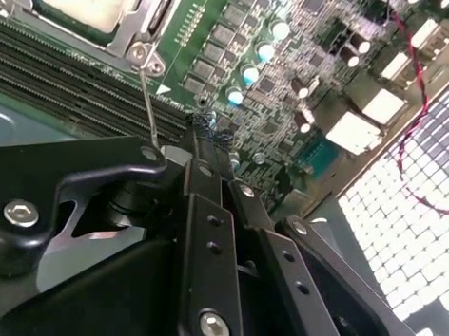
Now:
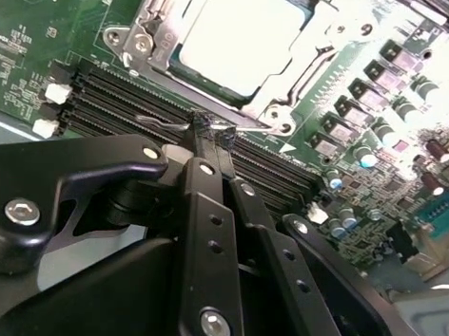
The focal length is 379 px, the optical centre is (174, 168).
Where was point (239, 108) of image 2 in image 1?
[105, 46]
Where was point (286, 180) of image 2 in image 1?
[166, 122]
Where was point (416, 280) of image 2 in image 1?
hidden
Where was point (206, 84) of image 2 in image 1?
[74, 24]
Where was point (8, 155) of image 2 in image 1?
on the gripper
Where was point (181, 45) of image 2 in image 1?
out of view
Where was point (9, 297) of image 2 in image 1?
on the gripper
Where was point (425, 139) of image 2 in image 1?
[289, 78]
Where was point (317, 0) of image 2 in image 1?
out of view
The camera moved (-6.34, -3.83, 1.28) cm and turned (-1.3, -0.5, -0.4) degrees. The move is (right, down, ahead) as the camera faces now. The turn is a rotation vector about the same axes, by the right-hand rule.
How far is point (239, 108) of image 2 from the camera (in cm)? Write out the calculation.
Same point in image 1: (105, 46)
Lens distortion: small
Without the rotation = (105, 46) rotated by (1.3, 0.5, 0.4) degrees = (109, 36)
Parallax in x = 109 - 239 = -130 px
Pixels from centre = 109 - 174 = -65 px
Depth = (focal length * move right - pixels from centre * move ahead) / parallax = (379 * (-6.34) - (-65) * 1.28) / (-130) = (-2402.86 - (-83.2)) / (-130) = -2319.66 / (-130) = 17.8 cm
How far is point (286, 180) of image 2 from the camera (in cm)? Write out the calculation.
Same point in image 1: (166, 122)
Lens distortion: small
Without the rotation = (166, 122) rotated by (1.3, 0.5, 0.4) degrees = (170, 113)
Parallax in x = 170 - 286 = -116 px
Pixels from centre = 170 - 174 = -4 px
Depth = (focal length * move right - pixels from centre * move ahead) / parallax = (379 * (-6.34) - (-4) * 1.28) / (-116) = (-2402.86 - (-5.12)) / (-116) = -2397.74 / (-116) = 20.7 cm
